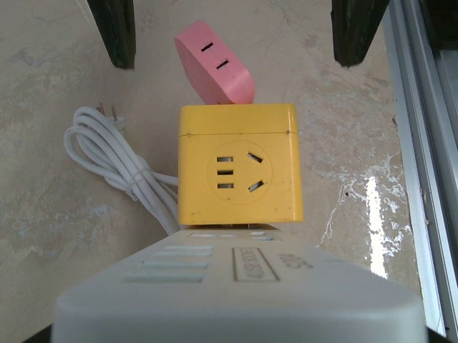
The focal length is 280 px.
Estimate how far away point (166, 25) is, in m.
0.382
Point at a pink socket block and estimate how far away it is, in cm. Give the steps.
Position in the image: (217, 74)
Opposite edges: (184, 30), (238, 103)
Apparent size = sqrt((238 - 184)**2 + (103 - 30)**2) = 91 px
True size ~ 4.8 cm
Distance from the camera = focal length * true size / apparent size = 280 * 4.8 / 91 = 14.8 cm
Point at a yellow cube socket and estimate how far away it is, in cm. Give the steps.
Position in the image: (239, 164)
Opposite edges: (179, 165), (299, 162)
Apparent size = sqrt((299 - 179)**2 + (165 - 162)**2) = 120 px
True size ~ 5.7 cm
Distance from the camera = focal length * true size / apparent size = 280 * 5.7 / 120 = 13.3 cm
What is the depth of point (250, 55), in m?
0.340
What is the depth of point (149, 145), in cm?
28.8
